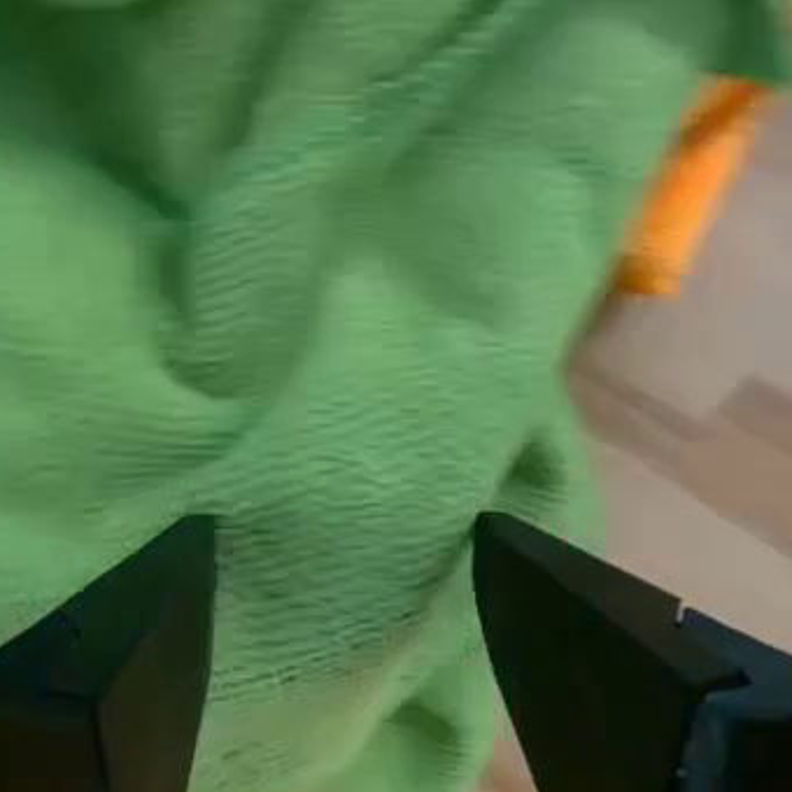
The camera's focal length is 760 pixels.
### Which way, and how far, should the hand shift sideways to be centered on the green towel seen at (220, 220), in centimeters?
left: 2.0

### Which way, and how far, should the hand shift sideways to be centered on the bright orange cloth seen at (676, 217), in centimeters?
right: 5.9

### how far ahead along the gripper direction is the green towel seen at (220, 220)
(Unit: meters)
0.012

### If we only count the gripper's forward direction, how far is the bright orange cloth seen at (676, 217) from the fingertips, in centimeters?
4.2

